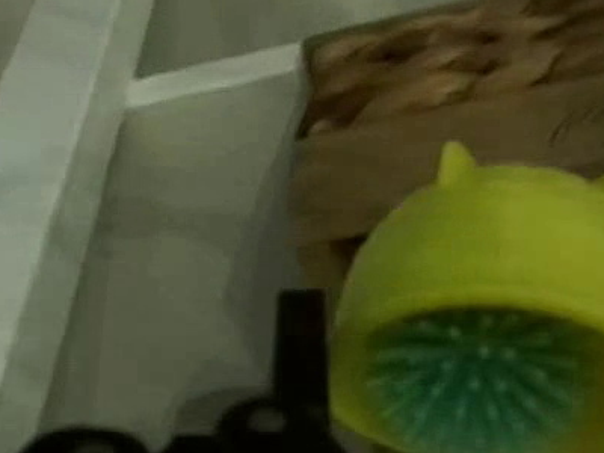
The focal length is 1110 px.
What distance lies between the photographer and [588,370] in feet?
0.528

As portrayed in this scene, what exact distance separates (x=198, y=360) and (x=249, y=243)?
0.288 ft

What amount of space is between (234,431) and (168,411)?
0.496 m

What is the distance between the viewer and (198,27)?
2.569 ft

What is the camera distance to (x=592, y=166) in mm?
338

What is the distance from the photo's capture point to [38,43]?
48.8 centimetres

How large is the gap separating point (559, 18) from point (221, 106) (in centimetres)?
14.9

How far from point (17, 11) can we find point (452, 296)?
0.693 meters

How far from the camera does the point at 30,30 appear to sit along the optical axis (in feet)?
1.635

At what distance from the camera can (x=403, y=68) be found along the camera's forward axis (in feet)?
1.323

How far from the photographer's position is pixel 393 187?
35.7 centimetres

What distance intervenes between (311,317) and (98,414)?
483 millimetres

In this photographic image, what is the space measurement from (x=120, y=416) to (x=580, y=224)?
1.595ft

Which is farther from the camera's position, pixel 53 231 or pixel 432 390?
pixel 53 231

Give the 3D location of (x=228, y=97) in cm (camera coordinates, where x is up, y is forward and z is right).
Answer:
(5.5, 47.0, -3.1)

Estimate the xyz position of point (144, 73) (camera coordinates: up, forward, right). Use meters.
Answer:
(0.083, 0.597, -0.085)

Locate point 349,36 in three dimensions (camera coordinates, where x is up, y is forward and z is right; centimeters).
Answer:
(7.5, 43.9, 1.9)

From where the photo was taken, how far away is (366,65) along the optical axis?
16.33 inches

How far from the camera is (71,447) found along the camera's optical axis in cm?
11.5
